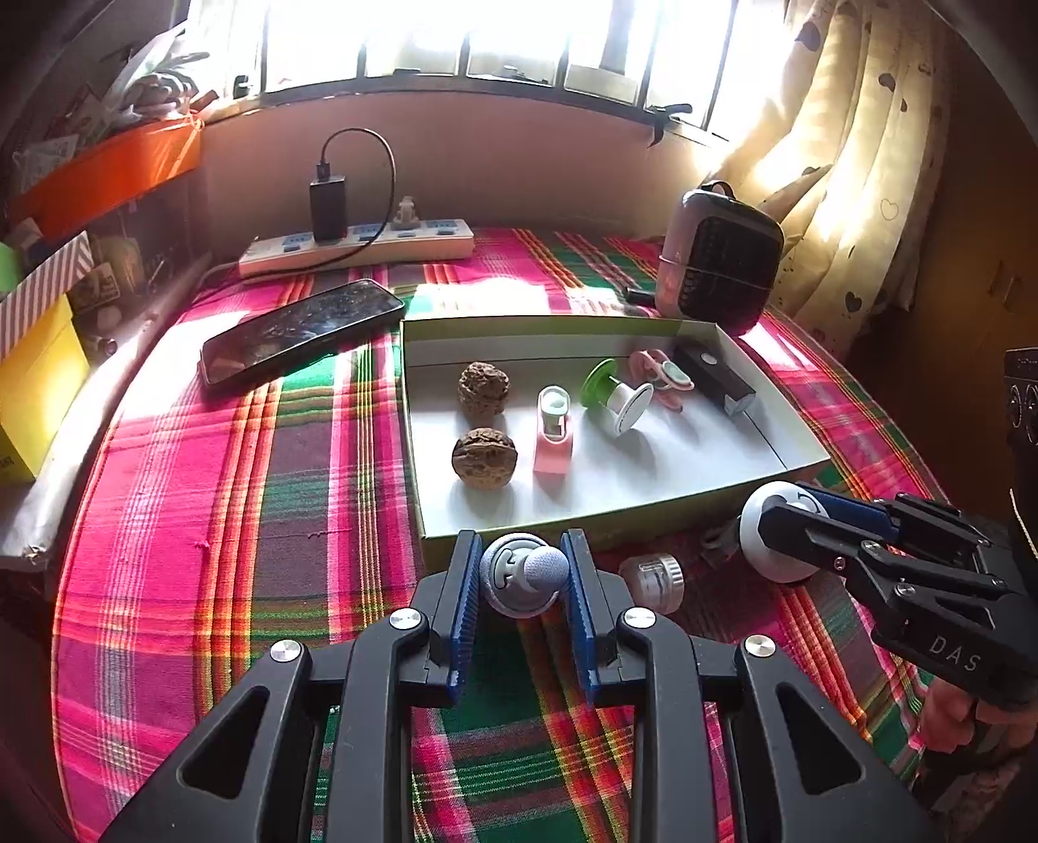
> How wide is the small round white knob toy located at (524, 572), for grasping purposes? Answer in centimetres.
2.5 centimetres
> From where this photo was taken, how far away is the pink clip located at (650, 367)?
A. 39.9 centimetres
B. 25.6 centimetres
B
> How far is the pink clip located at (650, 367) from the small round white knob toy located at (524, 572)?
A. 7.9 centimetres
B. 5.0 centimetres
C. 19.7 centimetres
D. 12.5 centimetres
C
